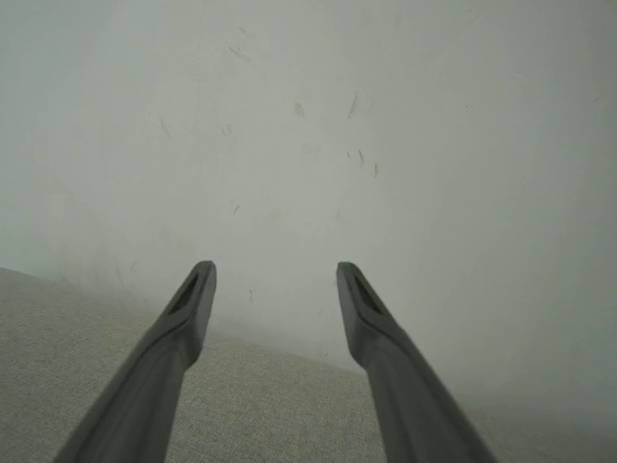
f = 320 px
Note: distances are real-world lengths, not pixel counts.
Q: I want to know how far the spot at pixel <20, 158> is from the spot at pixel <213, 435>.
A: 571 millimetres
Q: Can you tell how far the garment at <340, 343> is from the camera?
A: not in this picture
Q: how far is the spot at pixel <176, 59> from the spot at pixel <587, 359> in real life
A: 552 millimetres
